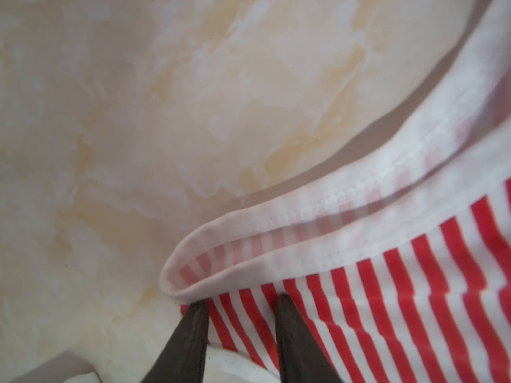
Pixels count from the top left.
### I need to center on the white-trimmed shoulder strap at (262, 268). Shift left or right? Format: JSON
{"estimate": "right"}

